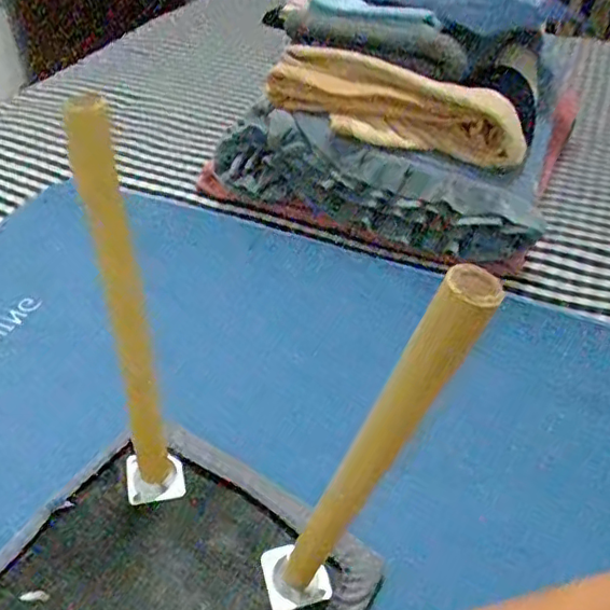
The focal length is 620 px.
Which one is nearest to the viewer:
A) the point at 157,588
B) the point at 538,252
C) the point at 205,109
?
the point at 157,588

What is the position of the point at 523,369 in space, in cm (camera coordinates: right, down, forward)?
(27.3, 8.0, 78.0)

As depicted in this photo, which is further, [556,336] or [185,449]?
[556,336]

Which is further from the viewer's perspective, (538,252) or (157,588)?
(538,252)

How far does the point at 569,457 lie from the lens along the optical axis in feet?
2.641

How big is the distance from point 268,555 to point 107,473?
168 millimetres

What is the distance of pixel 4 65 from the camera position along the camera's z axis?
2.325 metres

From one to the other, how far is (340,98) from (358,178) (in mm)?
137

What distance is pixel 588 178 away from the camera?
3.668 ft

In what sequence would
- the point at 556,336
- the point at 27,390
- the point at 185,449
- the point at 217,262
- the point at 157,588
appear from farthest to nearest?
the point at 217,262 → the point at 556,336 → the point at 27,390 → the point at 185,449 → the point at 157,588

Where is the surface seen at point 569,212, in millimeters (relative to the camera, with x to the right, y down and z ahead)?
(531, -185, 1249)

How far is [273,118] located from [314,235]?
0.170 meters

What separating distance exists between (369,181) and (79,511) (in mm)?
508

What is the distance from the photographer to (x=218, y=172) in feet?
2.955

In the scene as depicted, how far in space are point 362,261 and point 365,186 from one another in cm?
10.8

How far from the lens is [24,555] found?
1.697ft

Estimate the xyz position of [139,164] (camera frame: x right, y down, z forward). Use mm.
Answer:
(-271, -231, 1021)

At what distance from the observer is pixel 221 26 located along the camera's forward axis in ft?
4.861

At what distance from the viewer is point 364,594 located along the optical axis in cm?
50.6

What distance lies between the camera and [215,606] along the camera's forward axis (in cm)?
49.9

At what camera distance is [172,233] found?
94.3 cm

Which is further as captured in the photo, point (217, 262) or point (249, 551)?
point (217, 262)

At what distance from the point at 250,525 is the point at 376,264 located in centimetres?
42.7
